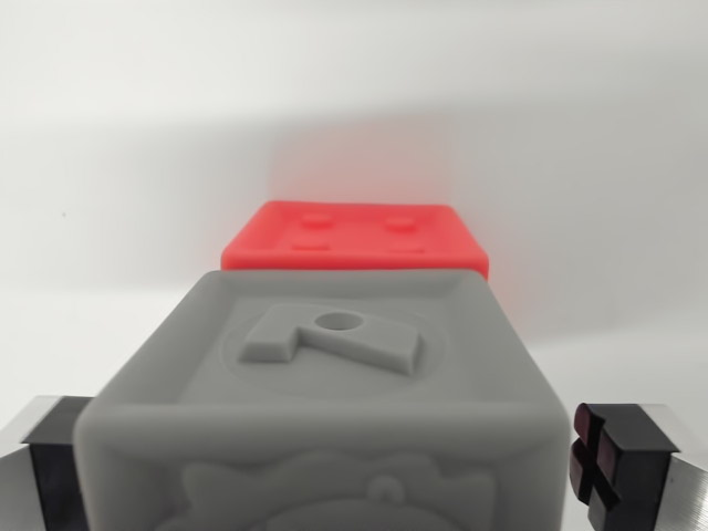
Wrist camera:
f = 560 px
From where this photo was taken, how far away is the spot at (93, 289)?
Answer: Approximately 0.169 meters
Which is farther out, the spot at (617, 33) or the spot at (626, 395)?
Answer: The spot at (626, 395)
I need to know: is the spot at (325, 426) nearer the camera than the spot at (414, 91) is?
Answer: Yep
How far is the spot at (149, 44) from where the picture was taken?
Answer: Approximately 0.148 meters
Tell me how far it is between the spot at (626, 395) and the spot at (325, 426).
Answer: Approximately 0.143 meters
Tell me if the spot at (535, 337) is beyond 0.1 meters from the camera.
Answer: Yep
